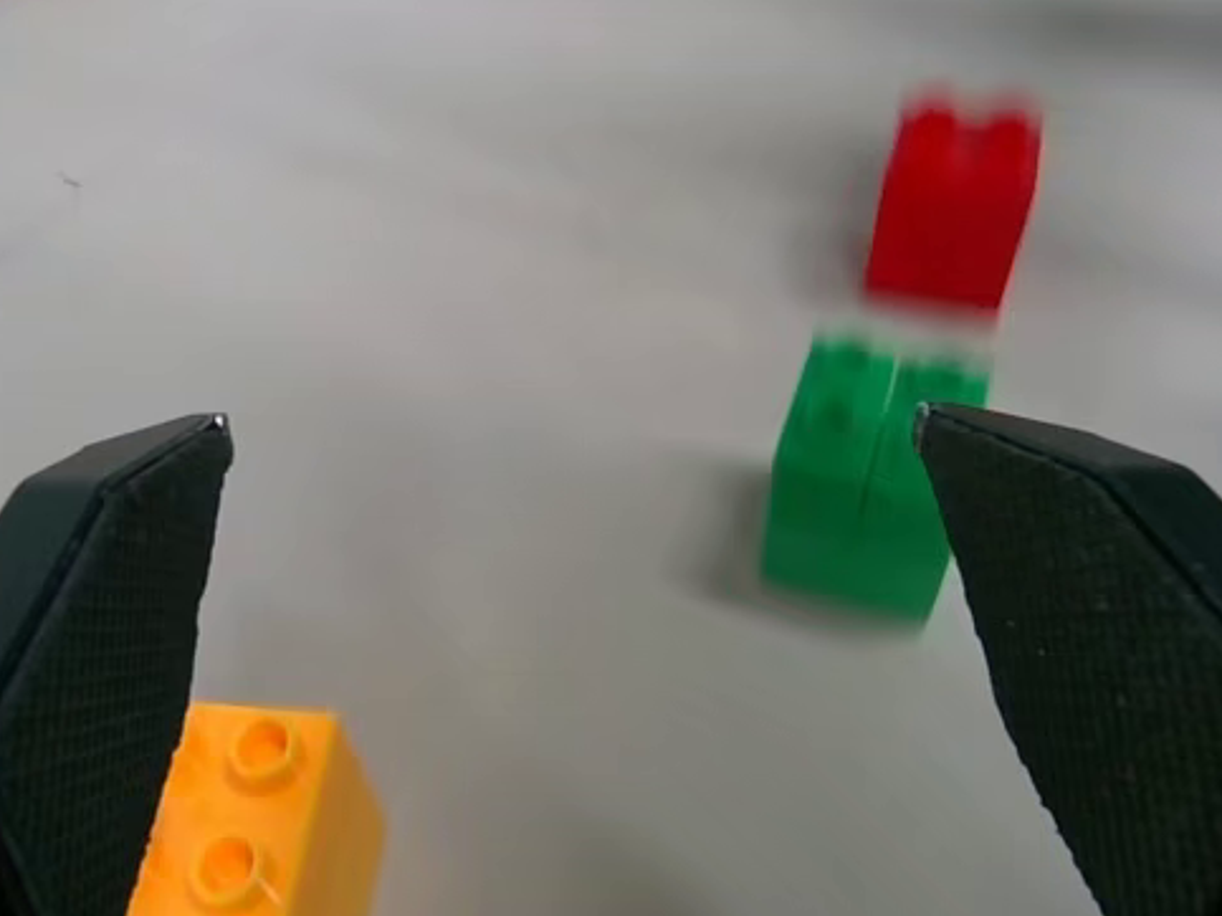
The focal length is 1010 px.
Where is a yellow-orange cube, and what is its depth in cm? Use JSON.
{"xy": [239, 884], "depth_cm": 12.6}
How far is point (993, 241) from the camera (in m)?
0.220
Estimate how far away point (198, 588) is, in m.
0.094
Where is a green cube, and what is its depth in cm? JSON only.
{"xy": [866, 474], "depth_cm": 16.3}
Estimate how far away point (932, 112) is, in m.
0.233
